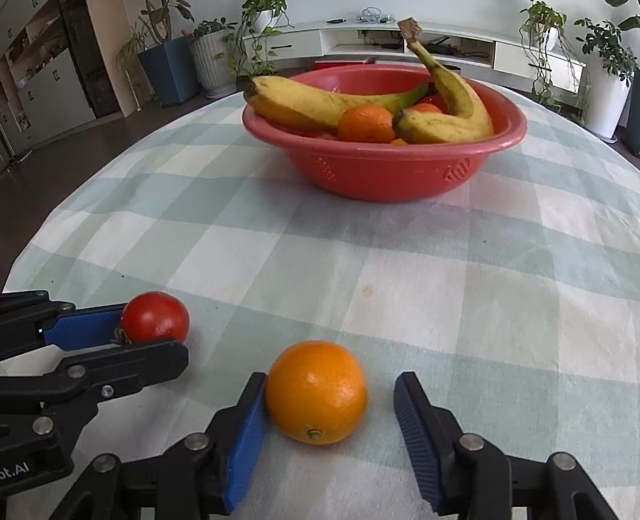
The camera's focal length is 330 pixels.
**Question:** Of the two, the round table at pixel (543, 301) and the orange at pixel (316, 392), which one is farther back?
**Answer:** The round table

**Question:** I need to know which is nearer the camera, the spot at pixel (482, 221) or the low white TV cabinet at pixel (383, 40).
**Answer:** The spot at pixel (482, 221)

**Question:** Can you tell if the spot at pixel (385, 514) is more than 70mm away from the camera? (Y/N)
**Answer:** Y

